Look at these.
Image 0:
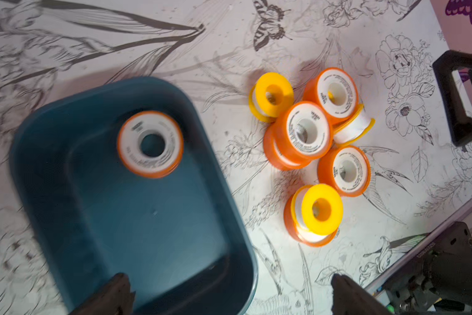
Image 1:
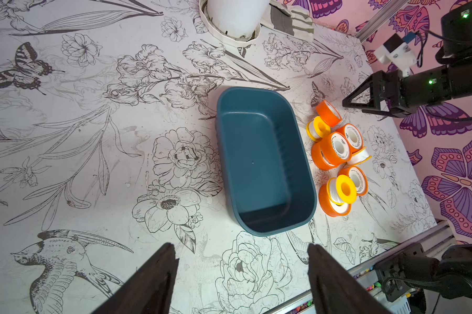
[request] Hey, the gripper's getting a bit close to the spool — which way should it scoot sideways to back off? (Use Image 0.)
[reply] right
